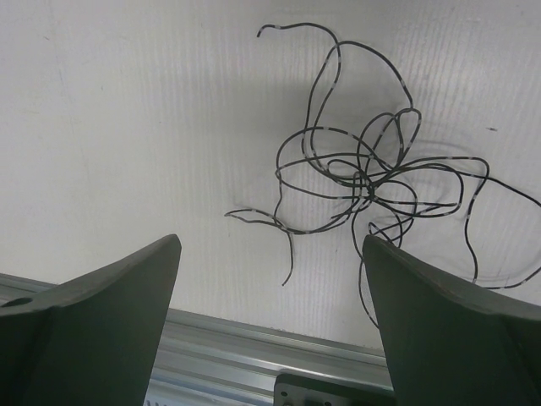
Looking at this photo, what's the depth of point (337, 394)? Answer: 29.2 centimetres.
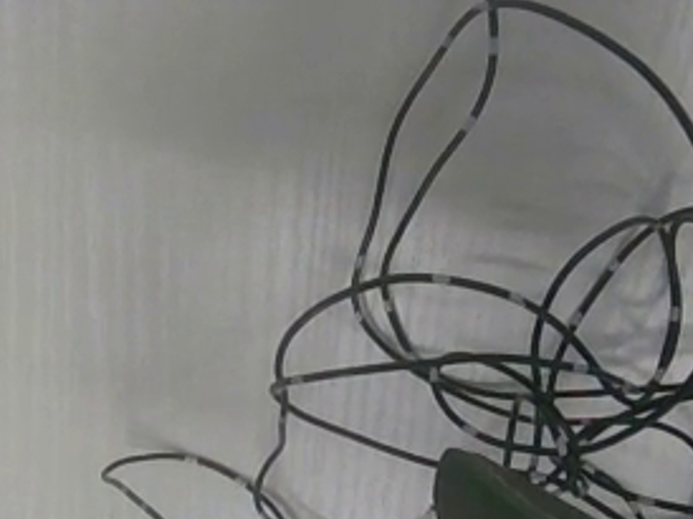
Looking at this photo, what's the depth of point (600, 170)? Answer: 19.5 centimetres.
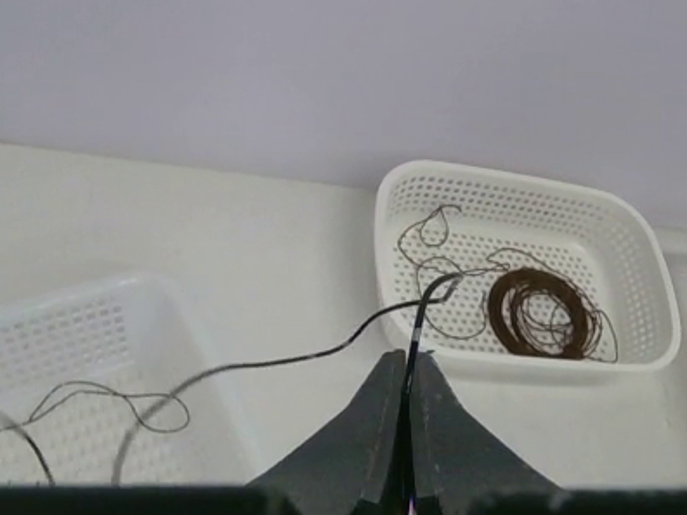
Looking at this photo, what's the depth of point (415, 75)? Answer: 67.9 centimetres.
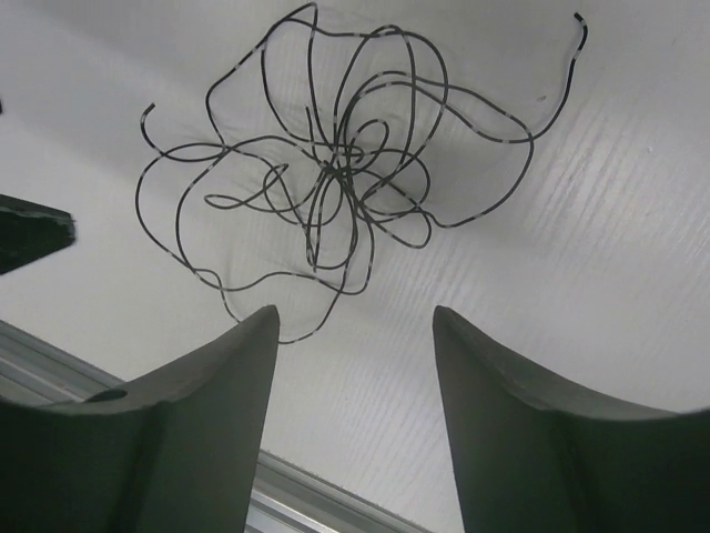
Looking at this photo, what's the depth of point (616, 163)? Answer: 17.9 centimetres.
